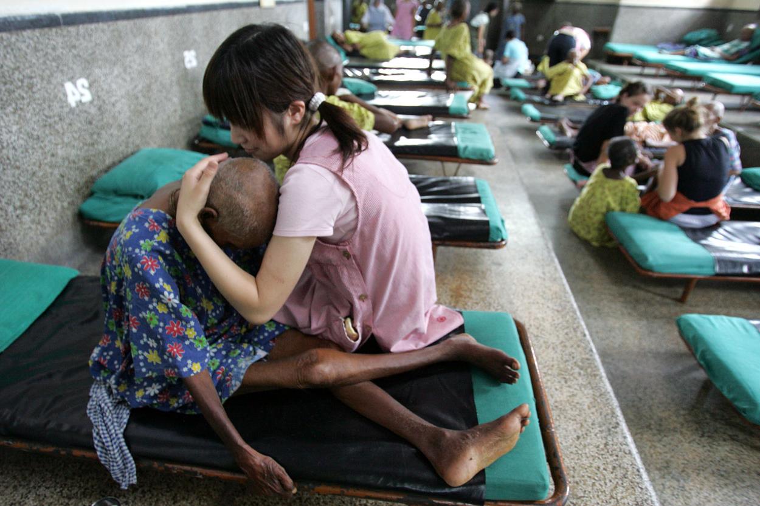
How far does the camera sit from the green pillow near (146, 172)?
Around 184cm
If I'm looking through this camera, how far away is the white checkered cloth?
Around 104cm
